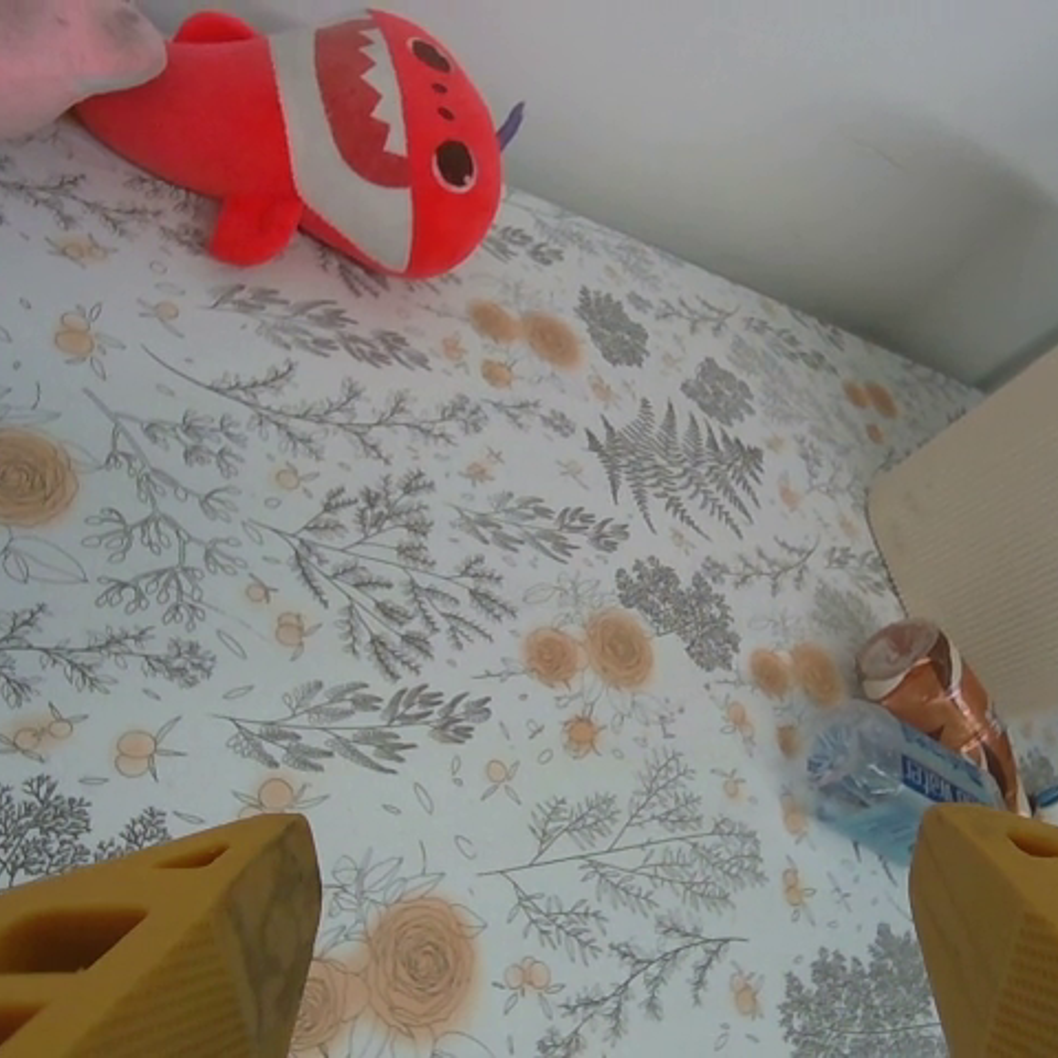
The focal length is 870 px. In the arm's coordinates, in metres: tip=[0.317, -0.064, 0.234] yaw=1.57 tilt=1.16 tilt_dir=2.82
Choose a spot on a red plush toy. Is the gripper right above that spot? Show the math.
Red plush toy: pixel (349, 133)
Spot straight below the gripper: (151, 1032)
Error right in the picture ≈ -0.026 m (as if seen from straight overhead; perspective puts the point's pixel right of the landing spot)
Error up in the picture ≈ 0.333 m
Picture right, in the arm's axes = (cos(yaw), sin(yaw)) = (cos(1.57), sin(1.57)) = (0.001, 1.000)
Picture up, in the arm's axes = (-sin(yaw), cos(yaw)) = (-1.000, 0.001)
Move = error right × picture right + error up × picture up = -0.026 × (0.001, 1.000) + 0.333 × (-1.000, 0.001) = (-0.333, -0.026) m
Target = tip + move = (0.317, -0.064) + (-0.333, -0.026) = (-0.016, -0.090) m
Distance to move = √((-0.333)² + (-0.026)²) = 0.334 m
Lined up (within 0.02 m)? 0.334 ≥ 0.02, so no
